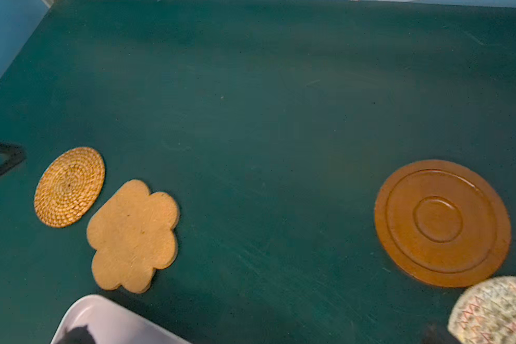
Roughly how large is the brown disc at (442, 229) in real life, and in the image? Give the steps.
Actual span ≈ 10.9 cm
Edges: (442, 160), (442, 286)
Apparent span = 286 - 160 = 126 px
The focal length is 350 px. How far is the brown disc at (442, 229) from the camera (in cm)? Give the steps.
Distance = focal length × actual span / apparent span = 350 × 10.9 / 126 = 30.3 cm
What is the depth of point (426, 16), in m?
0.434
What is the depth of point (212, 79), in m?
0.490
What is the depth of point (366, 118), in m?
0.396
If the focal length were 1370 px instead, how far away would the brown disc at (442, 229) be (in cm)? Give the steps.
Distance = focal length × actual span / apparent span = 1370 × 10.9 / 126 = 118.5 cm
